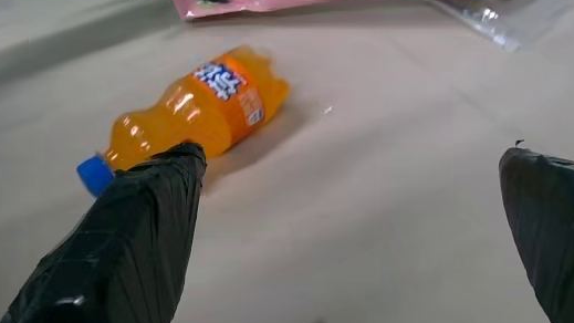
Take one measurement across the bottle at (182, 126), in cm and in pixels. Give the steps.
Real size: about 14.4 cm
Opposite edges: (87, 187), (272, 70)
Apparent size = sqrt((272 - 87)^2 + (187 - 70)^2) = 219 px
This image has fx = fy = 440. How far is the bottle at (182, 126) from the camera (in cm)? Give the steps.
Depth = focal length * real size / apparent size = 440 * 14.4 / 219 = 28.9 cm
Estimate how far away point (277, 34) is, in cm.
44.1
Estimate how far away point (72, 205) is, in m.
0.288
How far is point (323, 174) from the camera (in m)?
0.301
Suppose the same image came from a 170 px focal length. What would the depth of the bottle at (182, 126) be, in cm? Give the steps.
Depth = focal length * real size / apparent size = 170 * 14.4 / 219 = 11.2 cm
